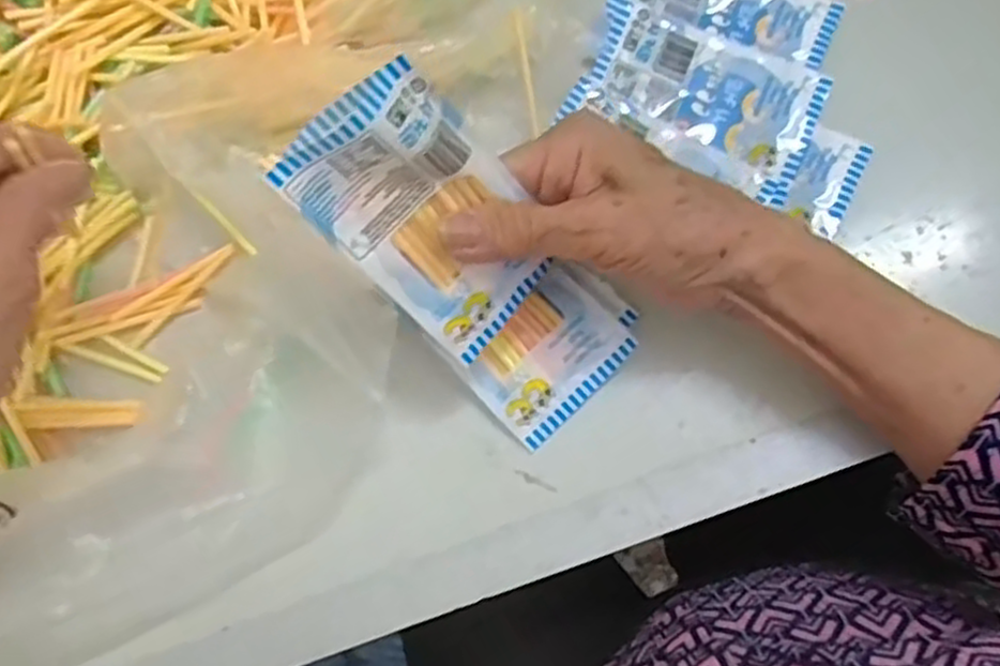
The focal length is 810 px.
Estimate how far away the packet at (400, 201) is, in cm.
29.2
